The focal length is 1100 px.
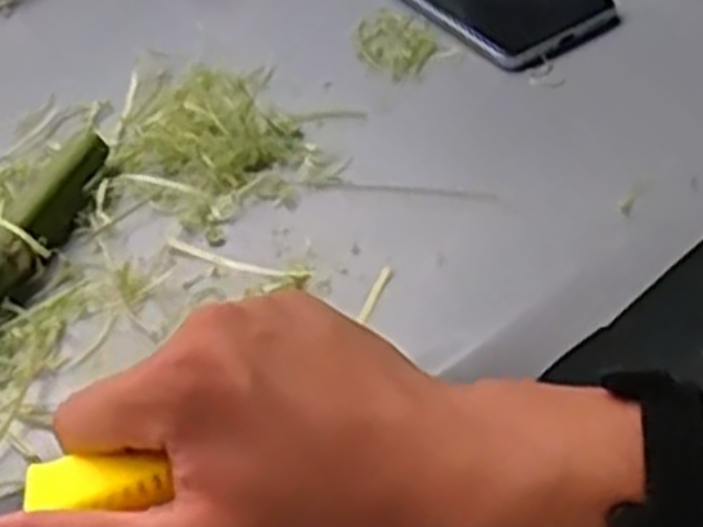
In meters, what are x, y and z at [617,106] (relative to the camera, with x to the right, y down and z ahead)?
(0.125, -0.074, 0.508)

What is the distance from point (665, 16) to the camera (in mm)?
553

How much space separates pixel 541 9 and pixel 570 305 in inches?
8.95

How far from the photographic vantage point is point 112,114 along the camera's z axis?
58.0 centimetres

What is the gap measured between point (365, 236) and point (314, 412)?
0.516 ft

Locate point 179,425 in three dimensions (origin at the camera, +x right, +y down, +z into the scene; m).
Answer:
(-0.050, 0.047, 0.330)

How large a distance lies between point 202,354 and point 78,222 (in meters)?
0.198

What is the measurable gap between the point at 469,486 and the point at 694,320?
1224mm

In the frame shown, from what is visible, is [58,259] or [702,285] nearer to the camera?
[58,259]

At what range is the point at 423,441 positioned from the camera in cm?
32.5

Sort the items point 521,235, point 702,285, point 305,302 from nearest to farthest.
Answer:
point 305,302, point 521,235, point 702,285

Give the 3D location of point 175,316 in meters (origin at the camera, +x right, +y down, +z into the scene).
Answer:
(-0.071, 0.021, 0.457)

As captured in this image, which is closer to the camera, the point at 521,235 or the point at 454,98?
the point at 521,235

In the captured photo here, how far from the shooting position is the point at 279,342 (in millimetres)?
348

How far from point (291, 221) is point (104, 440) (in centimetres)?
17.2

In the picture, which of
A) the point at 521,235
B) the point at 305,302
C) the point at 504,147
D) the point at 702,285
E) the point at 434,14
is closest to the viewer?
the point at 305,302

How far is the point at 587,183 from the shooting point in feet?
1.546

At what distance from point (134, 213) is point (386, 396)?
0.211 meters

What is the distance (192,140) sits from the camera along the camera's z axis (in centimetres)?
53.4

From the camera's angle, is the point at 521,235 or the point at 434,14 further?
the point at 434,14

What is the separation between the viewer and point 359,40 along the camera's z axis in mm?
596

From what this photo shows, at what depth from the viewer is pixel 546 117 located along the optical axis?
1.685ft

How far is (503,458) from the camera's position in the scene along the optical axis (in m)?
0.322
